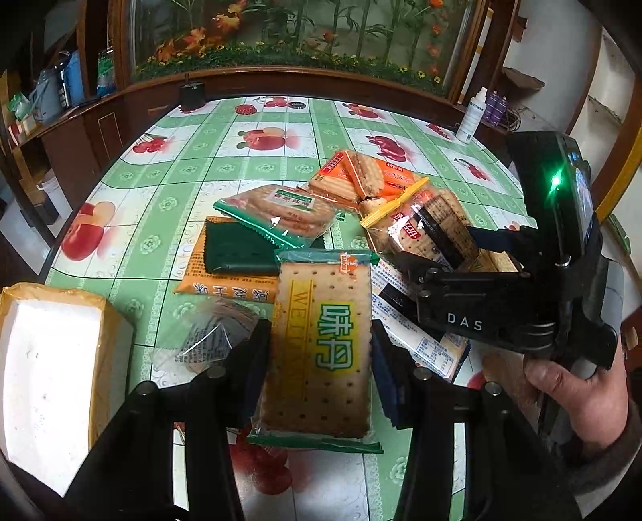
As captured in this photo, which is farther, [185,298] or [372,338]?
[185,298]

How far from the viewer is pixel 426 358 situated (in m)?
0.148

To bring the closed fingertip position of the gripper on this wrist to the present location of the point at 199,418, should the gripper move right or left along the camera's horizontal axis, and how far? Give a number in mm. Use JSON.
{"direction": "left", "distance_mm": 33}

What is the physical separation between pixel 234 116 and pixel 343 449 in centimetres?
49.5

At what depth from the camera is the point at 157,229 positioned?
20.3 cm

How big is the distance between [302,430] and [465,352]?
0.138 m

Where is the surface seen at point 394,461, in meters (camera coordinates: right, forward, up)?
(0.050, 0.118, -0.130)

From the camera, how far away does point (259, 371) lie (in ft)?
0.290

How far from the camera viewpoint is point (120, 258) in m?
0.178

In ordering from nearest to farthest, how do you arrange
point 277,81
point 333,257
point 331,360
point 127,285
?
point 331,360 < point 333,257 < point 127,285 < point 277,81

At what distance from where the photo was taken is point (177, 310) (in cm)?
16.2

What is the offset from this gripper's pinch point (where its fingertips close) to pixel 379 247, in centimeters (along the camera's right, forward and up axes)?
(5.3, 7.8, 5.0)

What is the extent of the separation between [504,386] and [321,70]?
1252mm

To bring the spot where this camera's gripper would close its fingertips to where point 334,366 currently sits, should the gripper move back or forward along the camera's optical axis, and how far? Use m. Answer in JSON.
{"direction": "back", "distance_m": 0.032}

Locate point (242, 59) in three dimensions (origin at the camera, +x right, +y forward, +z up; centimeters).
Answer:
(-35.4, 80.9, 95.7)

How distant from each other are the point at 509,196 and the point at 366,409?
1.685ft

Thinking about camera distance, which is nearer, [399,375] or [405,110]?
[399,375]

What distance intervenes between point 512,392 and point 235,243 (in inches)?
10.62

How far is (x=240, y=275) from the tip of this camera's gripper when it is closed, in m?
0.070

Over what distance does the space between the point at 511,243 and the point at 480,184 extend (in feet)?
0.956

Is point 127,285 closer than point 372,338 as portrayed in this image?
No

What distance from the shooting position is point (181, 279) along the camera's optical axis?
0.161 metres

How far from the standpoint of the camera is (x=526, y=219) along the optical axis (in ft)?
1.125

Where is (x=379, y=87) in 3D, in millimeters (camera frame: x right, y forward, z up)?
(304, 964, 880)

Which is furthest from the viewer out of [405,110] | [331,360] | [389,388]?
[405,110]

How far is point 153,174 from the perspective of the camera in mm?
255

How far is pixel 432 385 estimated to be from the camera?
68mm
